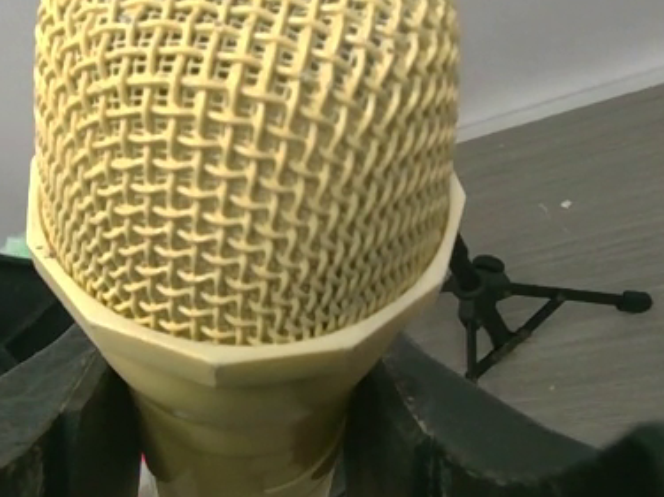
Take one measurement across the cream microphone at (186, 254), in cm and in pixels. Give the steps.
Physical size ≈ 4.8 cm
Opposite edges: (31, 247), (445, 266)
Apparent size = sqrt((445 - 31)^2 + (266 - 247)^2) = 414 px
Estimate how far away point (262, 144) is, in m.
0.070
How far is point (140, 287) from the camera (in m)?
0.078
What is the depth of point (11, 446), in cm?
7.4
